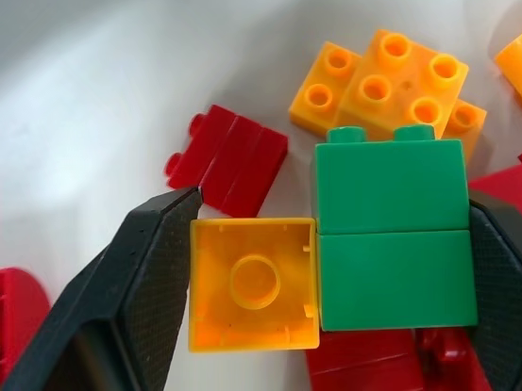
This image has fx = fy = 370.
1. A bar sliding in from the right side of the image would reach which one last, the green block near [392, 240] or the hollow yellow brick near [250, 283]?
The hollow yellow brick.
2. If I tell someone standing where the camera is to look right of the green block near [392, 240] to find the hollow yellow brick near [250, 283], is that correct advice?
No.
